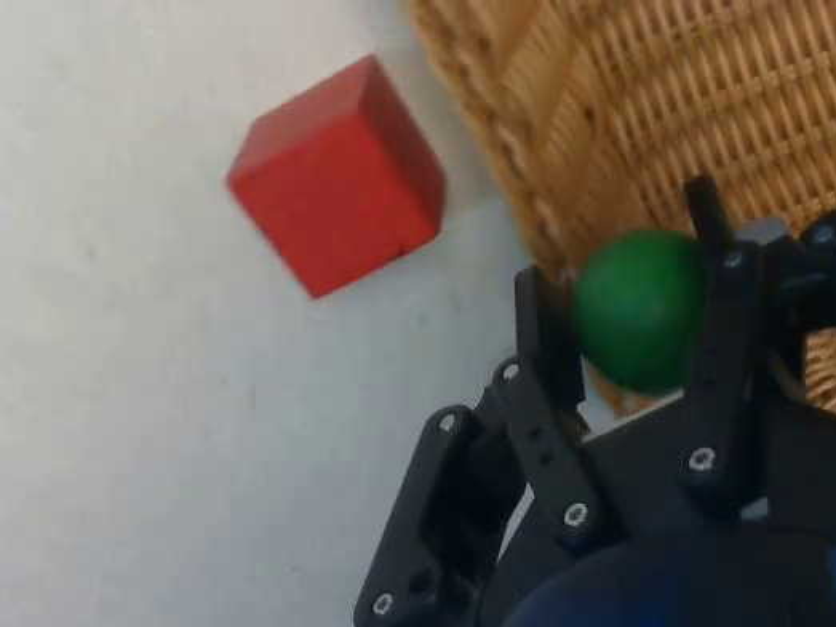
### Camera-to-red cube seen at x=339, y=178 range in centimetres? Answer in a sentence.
I'd estimate 29.5cm.

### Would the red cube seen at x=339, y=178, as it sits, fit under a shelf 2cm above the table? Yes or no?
No

